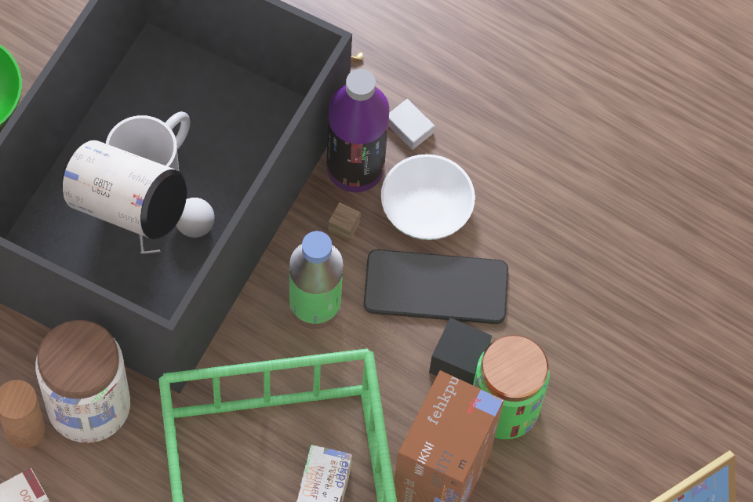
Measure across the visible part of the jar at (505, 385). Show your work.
Physical size ≈ 7.1 cm
Edges: (474, 378), (544, 395)
Size in the image = √((544 - 474)² + (395 - 378)²) = 72 px
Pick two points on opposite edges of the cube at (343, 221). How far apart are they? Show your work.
Physical size ≈ 3.3 cm
Edges: (337, 235), (350, 208)
Size in the image = √((350 - 337)² + (235 - 208)²) = 30 px
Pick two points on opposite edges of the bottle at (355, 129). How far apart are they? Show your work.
Physical size ≈ 6.2 cm
Edges: (328, 128), (387, 132)
Size in the image = √((387 - 328)² + (132 - 128)²) = 59 px
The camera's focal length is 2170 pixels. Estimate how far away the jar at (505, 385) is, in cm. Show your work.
Distance from the camera = focal length × physical size / size in the image = 2170 × 7.1 / 72 = 214.0 cm
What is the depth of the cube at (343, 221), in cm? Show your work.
Distance from the camera = focal length × physical size / size in the image = 2170 × 3.3 / 30 = 238.7 cm
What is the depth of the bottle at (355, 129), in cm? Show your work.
Distance from the camera = focal length × physical size / size in the image = 2170 × 6.2 / 59 = 228.0 cm
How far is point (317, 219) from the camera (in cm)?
235.6
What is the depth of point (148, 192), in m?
2.157
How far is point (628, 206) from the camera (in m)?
2.377
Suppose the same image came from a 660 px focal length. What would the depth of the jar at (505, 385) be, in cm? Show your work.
Distance from the camera = focal length × physical size / size in the image = 660 × 7.1 / 72 = 65.1 cm
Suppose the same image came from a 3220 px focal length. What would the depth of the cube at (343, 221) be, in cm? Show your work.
Distance from the camera = focal length × physical size / size in the image = 3220 × 3.3 / 30 = 354.2 cm
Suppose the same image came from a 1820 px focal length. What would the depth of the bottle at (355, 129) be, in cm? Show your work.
Distance from the camera = focal length × physical size / size in the image = 1820 × 6.2 / 59 = 191.3 cm
